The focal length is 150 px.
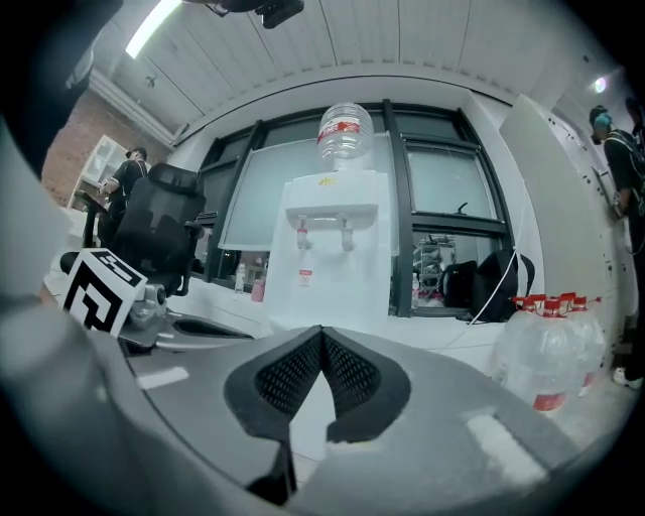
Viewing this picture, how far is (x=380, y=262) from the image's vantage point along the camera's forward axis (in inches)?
11.77

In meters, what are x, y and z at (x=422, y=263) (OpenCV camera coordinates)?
(0.717, 0.065, 0.968)

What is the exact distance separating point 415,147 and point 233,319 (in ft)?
6.415

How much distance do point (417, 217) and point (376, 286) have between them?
0.893 meters

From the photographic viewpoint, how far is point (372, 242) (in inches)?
13.03

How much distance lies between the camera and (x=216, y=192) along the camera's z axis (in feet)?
5.378

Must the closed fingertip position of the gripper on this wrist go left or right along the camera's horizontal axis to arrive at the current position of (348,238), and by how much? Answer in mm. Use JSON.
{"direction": "right", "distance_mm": 62}

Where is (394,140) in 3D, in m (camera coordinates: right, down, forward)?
(0.628, -0.982, 1.064)

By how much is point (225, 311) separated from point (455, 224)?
162.3 centimetres

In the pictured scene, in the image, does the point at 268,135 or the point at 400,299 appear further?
the point at 268,135

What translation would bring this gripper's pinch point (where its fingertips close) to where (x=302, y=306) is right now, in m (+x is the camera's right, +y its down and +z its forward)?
(-0.039, 0.075, 0.252)

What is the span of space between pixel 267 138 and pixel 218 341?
232.1 centimetres

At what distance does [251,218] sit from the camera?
1.361m

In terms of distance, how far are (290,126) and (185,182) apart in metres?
1.532

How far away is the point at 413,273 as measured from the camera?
0.889 metres

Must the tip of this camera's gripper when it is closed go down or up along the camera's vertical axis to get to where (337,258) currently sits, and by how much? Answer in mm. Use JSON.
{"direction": "up", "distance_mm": 43}

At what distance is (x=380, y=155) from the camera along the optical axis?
1.151 m

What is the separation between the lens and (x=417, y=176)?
40.49 inches

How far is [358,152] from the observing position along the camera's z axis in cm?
44.0

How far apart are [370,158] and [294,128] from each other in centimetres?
175.9

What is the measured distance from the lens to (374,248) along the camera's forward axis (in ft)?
1.050

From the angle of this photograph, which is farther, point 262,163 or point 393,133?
point 262,163

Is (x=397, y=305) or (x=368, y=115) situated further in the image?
(x=397, y=305)

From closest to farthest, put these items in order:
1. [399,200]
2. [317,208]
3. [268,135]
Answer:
[317,208] < [399,200] < [268,135]

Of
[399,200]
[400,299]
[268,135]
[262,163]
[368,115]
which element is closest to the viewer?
[368,115]

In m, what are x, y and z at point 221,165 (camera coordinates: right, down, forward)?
(-1.308, -1.154, 1.613)

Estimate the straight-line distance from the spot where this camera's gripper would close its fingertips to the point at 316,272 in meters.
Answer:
0.261
